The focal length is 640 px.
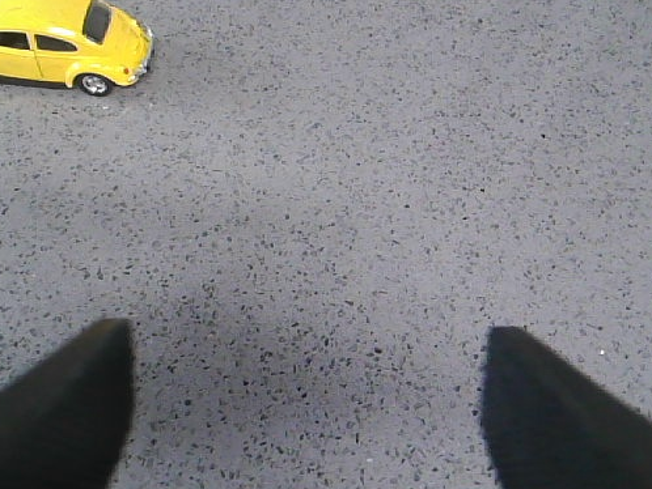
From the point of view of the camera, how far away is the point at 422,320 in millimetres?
288

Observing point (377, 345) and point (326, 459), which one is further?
point (377, 345)

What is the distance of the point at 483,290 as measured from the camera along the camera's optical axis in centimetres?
29.8

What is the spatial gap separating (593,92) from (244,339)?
24.2 cm

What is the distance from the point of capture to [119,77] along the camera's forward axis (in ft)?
1.057

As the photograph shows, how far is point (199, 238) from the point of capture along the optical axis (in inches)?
11.68

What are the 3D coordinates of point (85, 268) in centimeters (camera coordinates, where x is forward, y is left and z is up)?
(28.4, 10.6, -1.1)

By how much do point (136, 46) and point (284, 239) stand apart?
12.9cm

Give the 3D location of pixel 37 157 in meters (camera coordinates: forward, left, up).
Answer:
(0.310, 0.140, 0.042)

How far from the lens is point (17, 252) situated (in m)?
0.285

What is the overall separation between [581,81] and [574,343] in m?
0.161

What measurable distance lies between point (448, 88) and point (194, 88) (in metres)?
0.139

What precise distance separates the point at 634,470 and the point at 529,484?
3.0 centimetres

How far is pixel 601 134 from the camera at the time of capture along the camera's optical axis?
351 mm

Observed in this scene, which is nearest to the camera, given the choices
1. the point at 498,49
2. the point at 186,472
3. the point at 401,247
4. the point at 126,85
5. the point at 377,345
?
the point at 186,472

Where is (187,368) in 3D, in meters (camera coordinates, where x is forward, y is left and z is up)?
(0.267, 0.057, -0.051)

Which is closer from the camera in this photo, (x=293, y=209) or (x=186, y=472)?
(x=186, y=472)

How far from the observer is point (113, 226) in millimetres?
296

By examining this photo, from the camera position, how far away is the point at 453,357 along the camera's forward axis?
0.922 ft

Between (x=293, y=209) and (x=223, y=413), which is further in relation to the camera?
(x=293, y=209)

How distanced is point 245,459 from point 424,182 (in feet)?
0.514

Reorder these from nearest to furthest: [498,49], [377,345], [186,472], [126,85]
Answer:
1. [186,472]
2. [377,345]
3. [126,85]
4. [498,49]

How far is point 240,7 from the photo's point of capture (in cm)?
37.2
